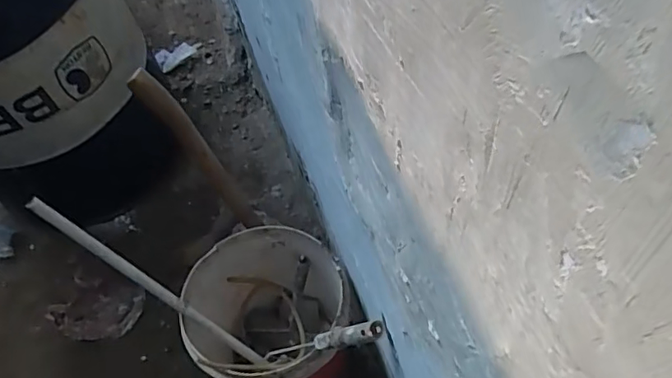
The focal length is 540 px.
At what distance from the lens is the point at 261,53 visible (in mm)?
1379

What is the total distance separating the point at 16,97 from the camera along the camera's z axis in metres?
1.160

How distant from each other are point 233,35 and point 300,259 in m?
0.987

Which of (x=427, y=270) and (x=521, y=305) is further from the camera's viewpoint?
(x=427, y=270)

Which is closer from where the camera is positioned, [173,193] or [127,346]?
[127,346]

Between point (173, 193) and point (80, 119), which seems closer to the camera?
point (80, 119)

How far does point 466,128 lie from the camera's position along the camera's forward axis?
0.250 m

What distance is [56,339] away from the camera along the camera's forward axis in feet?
4.783

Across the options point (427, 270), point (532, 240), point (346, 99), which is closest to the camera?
point (532, 240)

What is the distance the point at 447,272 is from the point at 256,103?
60.43 inches

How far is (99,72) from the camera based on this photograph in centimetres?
129.5

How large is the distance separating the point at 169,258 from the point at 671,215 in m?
1.571

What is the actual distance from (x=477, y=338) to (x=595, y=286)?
0.611ft

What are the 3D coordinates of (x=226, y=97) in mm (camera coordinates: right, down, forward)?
(-373, -313, 1873)

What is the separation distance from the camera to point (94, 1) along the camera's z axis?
1227mm

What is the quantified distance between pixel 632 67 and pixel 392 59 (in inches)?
8.05

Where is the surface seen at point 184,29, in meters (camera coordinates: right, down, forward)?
(-0.582, -0.617, 2.125)

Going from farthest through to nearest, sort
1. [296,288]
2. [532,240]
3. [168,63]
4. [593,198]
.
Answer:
[168,63], [296,288], [532,240], [593,198]

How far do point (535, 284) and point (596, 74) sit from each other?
11.6 cm

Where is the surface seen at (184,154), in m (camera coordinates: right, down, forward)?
(-0.413, -0.095, 1.505)

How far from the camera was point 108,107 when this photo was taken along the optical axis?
1336 mm

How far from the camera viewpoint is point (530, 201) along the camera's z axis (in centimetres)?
21.6

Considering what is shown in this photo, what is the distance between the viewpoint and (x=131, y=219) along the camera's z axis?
1.625 m
